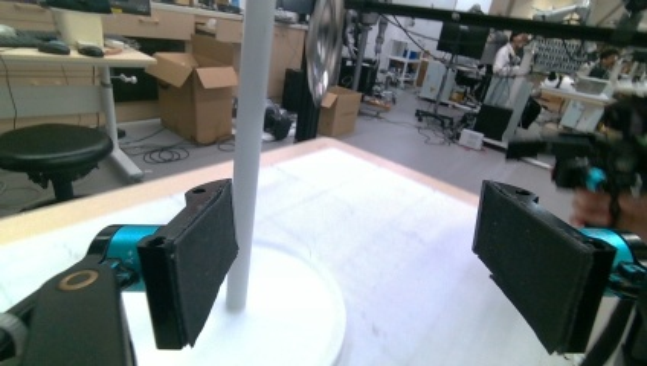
Input: Distance of the surface at x=40, y=60 from the lens in millimetres?
Output: 1173
Input: Could you work out the distance between the surface at x=121, y=327 and the surface at x=344, y=333 in millimetres?
Output: 279
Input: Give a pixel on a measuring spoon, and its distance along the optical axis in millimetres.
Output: not in frame
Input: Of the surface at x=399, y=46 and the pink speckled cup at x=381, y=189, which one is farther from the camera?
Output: not in the image
Input: Can you see the pole?
Output: yes
